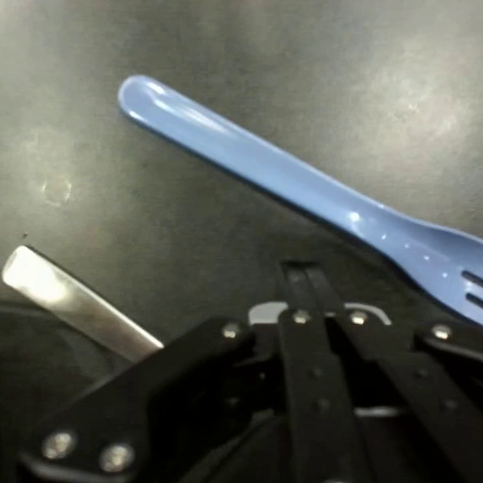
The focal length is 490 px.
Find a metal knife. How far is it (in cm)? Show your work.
Position in the image: (79, 302)
Edge pixels: (69, 325), (92, 290)
Apparent size = sqrt((92 - 69)^2 + (325 - 290)^2) = 42 px
Physical size ≈ 1.8 cm
Depth = focal length * physical size / apparent size = 490 * 1.8 / 42 = 21.0 cm
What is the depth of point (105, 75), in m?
0.202
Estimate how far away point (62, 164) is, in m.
0.206
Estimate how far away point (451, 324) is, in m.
0.121
